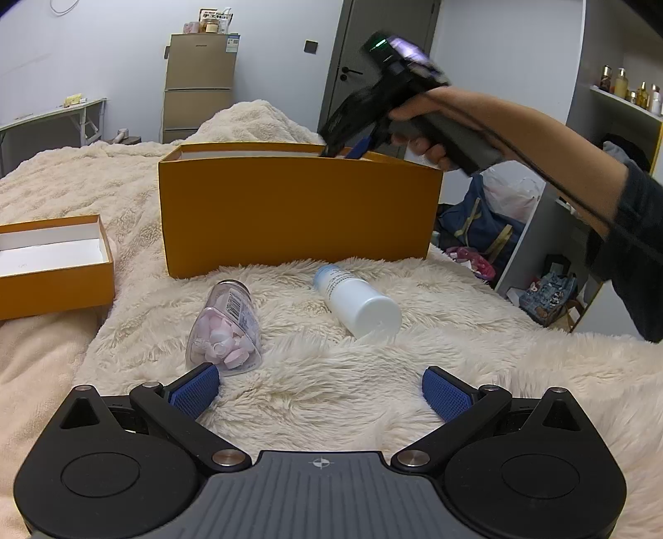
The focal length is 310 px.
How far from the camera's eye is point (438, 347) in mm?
165

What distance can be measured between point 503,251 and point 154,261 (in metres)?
1.525

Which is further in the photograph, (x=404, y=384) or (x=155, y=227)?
(x=155, y=227)

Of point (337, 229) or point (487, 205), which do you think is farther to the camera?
point (487, 205)

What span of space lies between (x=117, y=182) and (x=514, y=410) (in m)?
0.993

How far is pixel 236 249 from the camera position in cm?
27.6

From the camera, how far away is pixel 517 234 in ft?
4.254

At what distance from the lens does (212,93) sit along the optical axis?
4.633ft

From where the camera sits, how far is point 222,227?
26.6 centimetres

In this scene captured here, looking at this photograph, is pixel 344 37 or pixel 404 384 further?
pixel 344 37

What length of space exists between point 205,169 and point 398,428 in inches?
9.62

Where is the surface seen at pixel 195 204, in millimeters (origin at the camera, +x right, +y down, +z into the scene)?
(-112, -82, 252)

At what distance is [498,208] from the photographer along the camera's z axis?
4.530 ft

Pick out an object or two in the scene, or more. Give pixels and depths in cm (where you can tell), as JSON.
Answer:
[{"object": "white bottle", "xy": [356, 303]}, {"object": "soft blanket", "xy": [332, 394], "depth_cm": 14.1}, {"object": "big orange box", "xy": [298, 216], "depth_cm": 27.1}]

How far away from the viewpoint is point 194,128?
4.955ft

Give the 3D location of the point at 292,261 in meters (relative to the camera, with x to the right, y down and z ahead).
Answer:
(-0.027, -0.033, 0.287)

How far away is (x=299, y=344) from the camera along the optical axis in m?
0.169

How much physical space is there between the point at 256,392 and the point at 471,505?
4.51 inches
